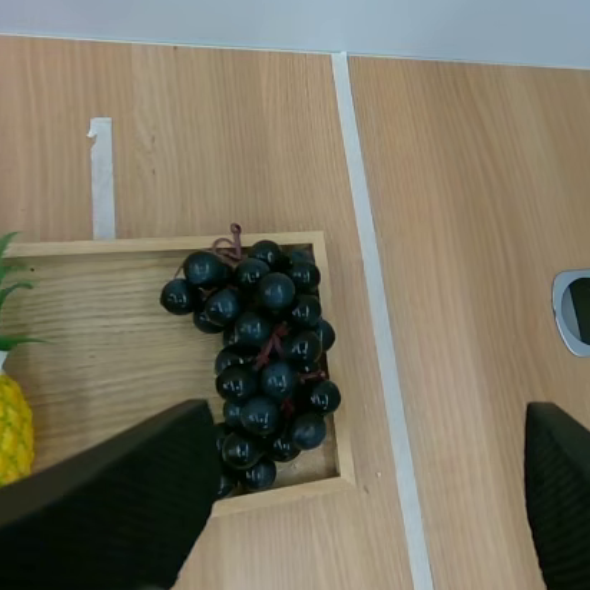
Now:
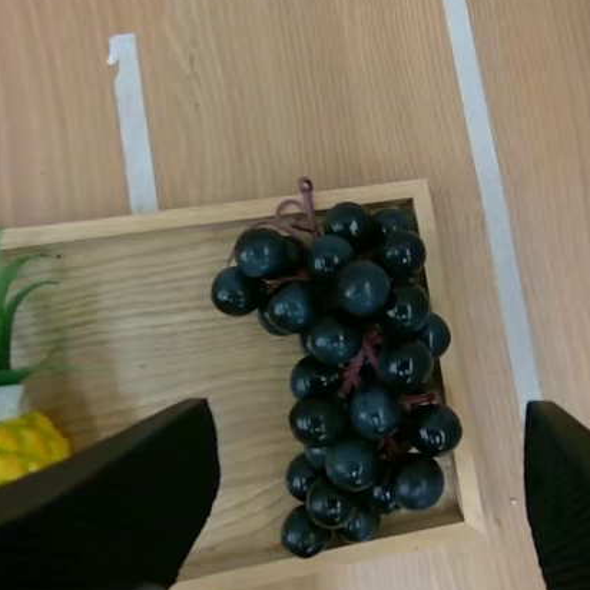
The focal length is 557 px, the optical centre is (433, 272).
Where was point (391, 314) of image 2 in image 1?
[294, 313]
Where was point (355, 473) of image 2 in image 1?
[263, 420]
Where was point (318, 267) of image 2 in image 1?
[244, 279]
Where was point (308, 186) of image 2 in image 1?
[237, 229]
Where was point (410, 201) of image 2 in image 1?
[310, 245]
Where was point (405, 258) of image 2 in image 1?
[306, 278]
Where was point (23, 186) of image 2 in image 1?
[6, 217]
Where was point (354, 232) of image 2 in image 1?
[270, 259]
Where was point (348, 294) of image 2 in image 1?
[267, 293]
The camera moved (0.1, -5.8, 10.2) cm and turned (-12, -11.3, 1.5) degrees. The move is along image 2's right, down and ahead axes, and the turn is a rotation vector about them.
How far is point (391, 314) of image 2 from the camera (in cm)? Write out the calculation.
Same point in image 1: (294, 313)
Lens distortion: small
With the camera's turn undone = (294, 313) rotated by (12, 11.3, -1.5) degrees = (406, 198)
Shift in y = 198 - 314 = -116 px
Pixels from centre = 198 - 272 = -74 px
Depth = (focal length × move down - pixels from centre × move ahead) / shift = (557 × (-5.8) - (-74) × 10.2) / (-116) = (-3230.6 - (-754.8)) / (-116) = -2475.8 / (-116) = 21.3 cm
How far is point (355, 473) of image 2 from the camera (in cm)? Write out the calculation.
Same point in image 1: (263, 420)
Lens distortion: small
With the camera's turn undone = (263, 420) rotated by (12, 11.3, -1.5) degrees = (384, 299)
Shift in y = 299 - 473 = -174 px
Pixels from centre = 299 - 272 = 27 px
Depth = (focal length × move down - pixels from centre × move ahead) / shift = (557 × (-5.8) - 27 × 10.2) / (-174) = (-3230.6 - 275.4) / (-174) = -3506 / (-174) = 20.1 cm
